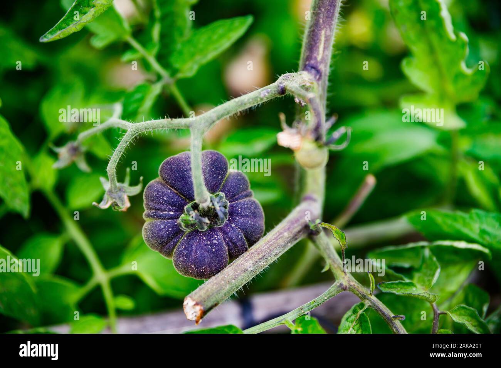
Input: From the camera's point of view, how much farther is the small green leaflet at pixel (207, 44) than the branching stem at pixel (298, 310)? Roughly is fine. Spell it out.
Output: six centimetres
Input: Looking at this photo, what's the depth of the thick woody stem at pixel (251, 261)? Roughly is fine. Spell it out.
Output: twenty-four centimetres
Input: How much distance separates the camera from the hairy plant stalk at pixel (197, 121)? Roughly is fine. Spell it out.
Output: twenty-three centimetres
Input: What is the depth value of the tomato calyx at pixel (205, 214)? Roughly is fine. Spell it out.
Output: twenty-four centimetres
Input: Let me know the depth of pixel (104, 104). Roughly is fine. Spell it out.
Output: thirty-three centimetres
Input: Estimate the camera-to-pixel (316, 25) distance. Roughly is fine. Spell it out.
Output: twenty-six centimetres
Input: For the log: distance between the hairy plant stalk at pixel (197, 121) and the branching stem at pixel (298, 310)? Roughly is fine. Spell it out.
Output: nine centimetres
